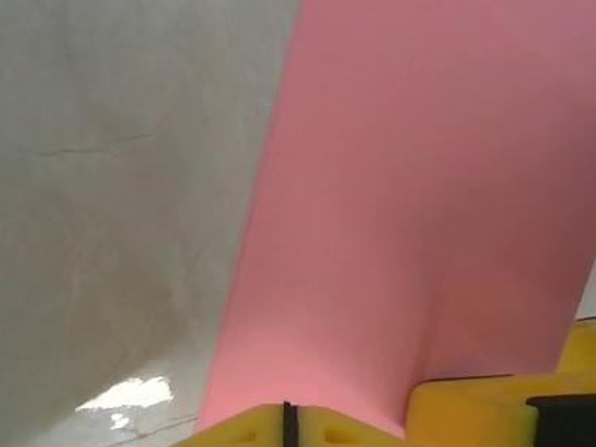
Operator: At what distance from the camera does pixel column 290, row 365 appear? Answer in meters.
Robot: ~0.119m
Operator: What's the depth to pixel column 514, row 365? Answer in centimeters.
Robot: ~14.2cm
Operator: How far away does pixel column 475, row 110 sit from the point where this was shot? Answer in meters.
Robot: ~0.118m
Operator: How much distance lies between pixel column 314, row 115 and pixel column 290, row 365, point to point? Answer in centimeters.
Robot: ~5.2cm
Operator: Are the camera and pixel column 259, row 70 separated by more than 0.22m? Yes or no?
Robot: no
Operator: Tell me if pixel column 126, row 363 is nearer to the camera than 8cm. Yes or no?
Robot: no
